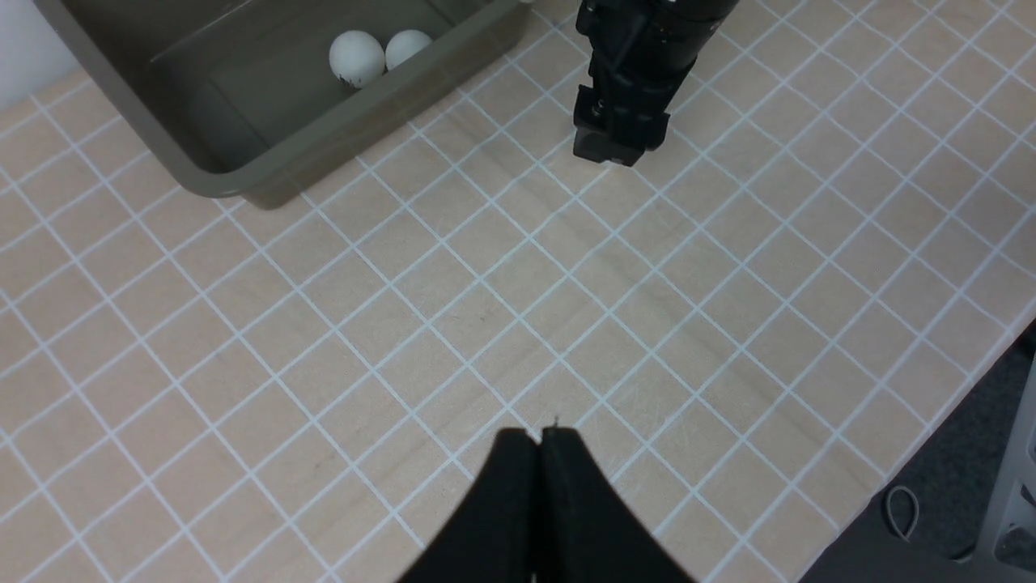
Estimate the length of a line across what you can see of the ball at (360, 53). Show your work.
Actual size ~ 3.9 cm
Endpoints: (333, 73), (378, 42)
Size in the image = sqrt((378 - 333)**2 + (73 - 42)**2) = 55 px
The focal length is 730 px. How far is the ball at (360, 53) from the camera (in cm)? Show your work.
Depth = focal length * actual size / size in the image = 730 * 3.9 / 55 = 51.8 cm
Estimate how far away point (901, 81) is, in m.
0.577
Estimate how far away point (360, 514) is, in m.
0.445
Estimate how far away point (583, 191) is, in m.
0.532
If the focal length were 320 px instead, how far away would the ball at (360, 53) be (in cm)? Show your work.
Depth = focal length * actual size / size in the image = 320 * 3.9 / 55 = 22.7 cm
